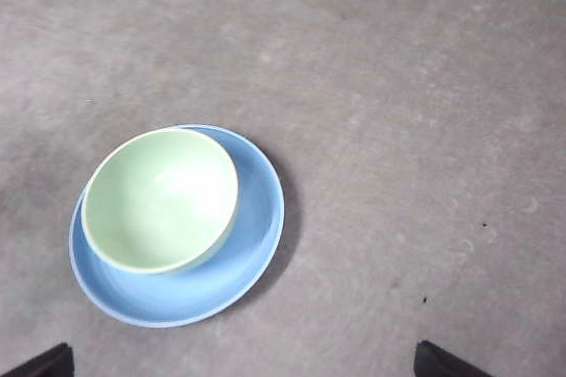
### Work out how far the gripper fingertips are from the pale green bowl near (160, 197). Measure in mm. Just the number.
331

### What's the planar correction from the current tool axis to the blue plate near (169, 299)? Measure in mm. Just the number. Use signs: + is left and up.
[+64, -117]

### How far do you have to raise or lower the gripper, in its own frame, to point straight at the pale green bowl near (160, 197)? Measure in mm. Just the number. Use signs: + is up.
-44

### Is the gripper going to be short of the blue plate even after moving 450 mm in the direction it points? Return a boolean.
false

